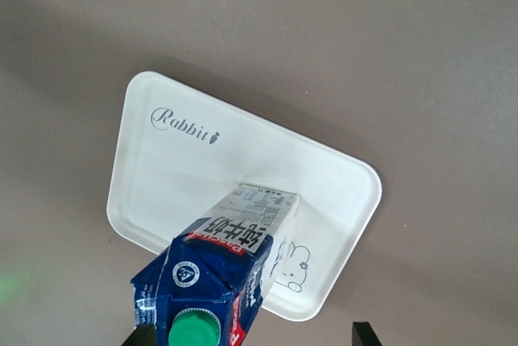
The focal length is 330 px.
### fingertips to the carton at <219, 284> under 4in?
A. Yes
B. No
A.

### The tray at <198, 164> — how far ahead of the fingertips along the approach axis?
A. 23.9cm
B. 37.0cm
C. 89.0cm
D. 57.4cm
A.

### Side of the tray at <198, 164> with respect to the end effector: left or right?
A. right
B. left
B.

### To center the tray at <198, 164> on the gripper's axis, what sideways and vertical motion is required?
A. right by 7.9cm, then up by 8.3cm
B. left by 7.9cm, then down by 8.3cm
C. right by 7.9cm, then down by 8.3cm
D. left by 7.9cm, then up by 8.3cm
D.

